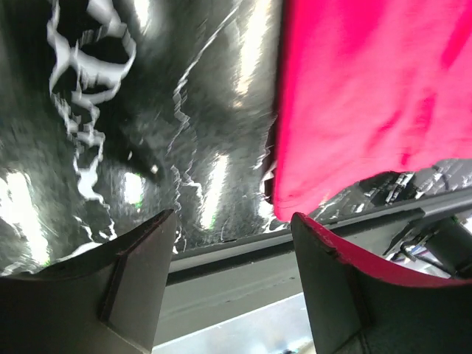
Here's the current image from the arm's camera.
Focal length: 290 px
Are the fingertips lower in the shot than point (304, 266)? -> No.
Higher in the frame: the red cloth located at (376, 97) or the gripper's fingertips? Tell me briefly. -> In the frame, the red cloth located at (376, 97) appears higher than the gripper's fingertips.
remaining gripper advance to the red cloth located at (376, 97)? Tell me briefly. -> 62 mm ahead.
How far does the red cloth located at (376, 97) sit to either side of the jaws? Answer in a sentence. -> I'd say 83 mm to the right.
